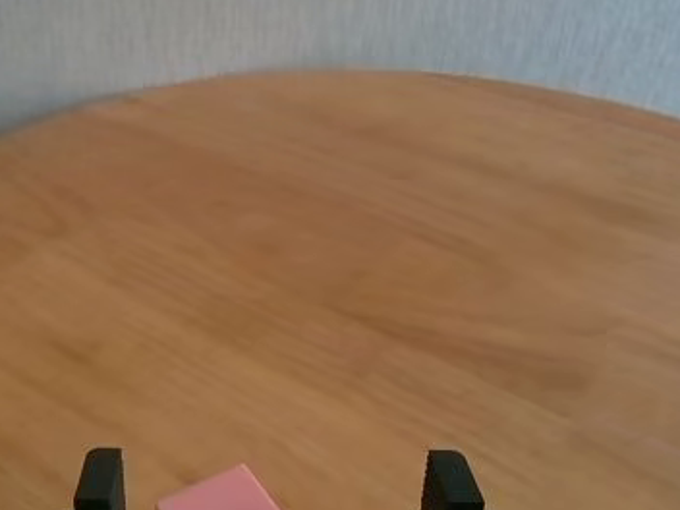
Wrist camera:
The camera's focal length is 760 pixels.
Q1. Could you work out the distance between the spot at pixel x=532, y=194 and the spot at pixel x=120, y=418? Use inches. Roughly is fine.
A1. 10 in

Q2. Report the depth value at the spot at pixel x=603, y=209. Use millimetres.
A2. 427 mm

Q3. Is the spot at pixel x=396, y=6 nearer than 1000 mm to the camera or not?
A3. Yes

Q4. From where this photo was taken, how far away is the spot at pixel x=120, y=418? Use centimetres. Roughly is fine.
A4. 27 cm

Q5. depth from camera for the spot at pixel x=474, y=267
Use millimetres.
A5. 372 mm

